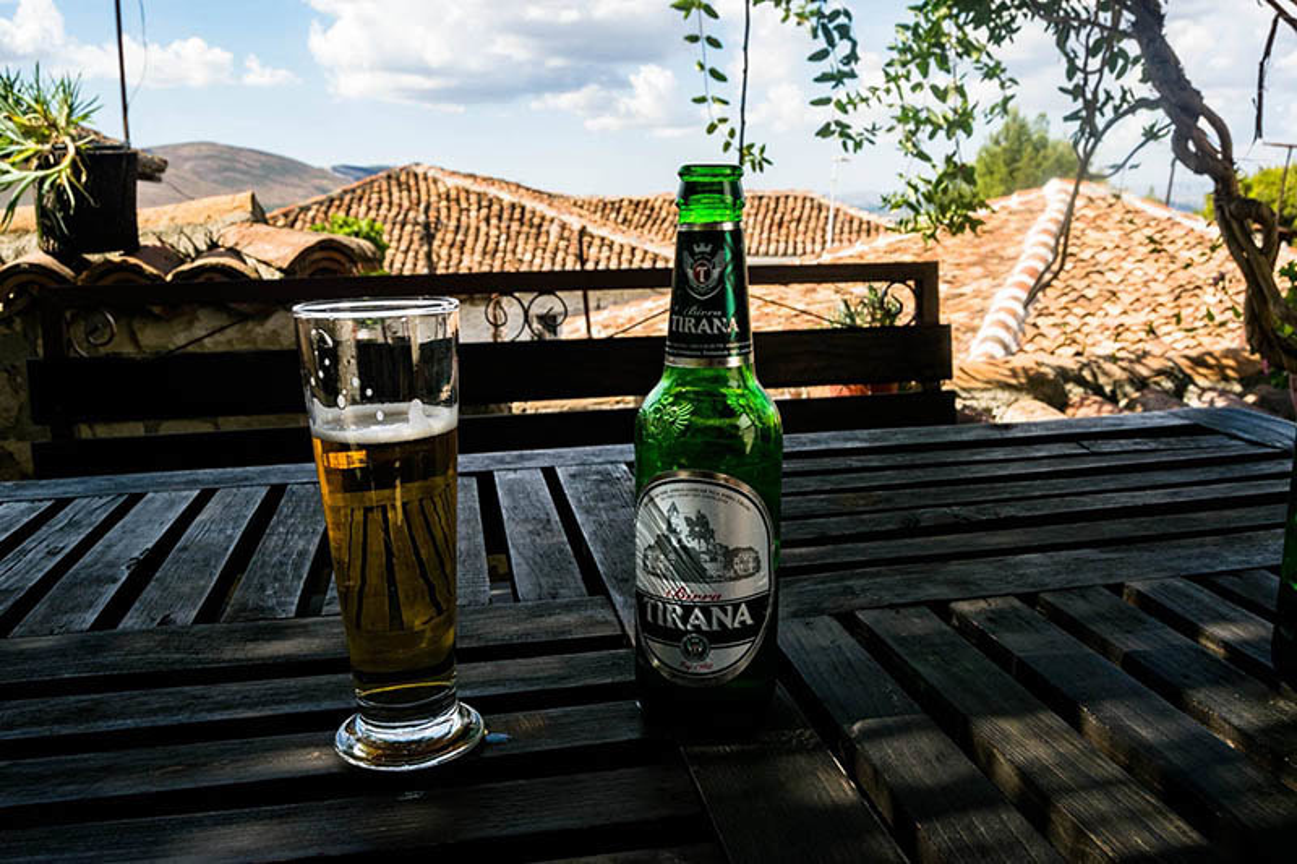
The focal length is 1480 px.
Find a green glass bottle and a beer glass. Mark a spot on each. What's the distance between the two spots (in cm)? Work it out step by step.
Green glass bottle: pixel (709, 487), depth: about 66.3 cm
Beer glass: pixel (391, 516), depth: about 66.4 cm
Offset in the image plane: about 14.3 cm
Depth offset = 66.4 - 66.3 = 0.1 cm
Distance = sqrt(offset in the image plane^2 + depth offset^2) = sqrt(14.3^2 + 0.1^2) = 14.3 cm
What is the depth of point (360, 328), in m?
0.648
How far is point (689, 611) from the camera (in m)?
0.667
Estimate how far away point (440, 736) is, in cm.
66.9
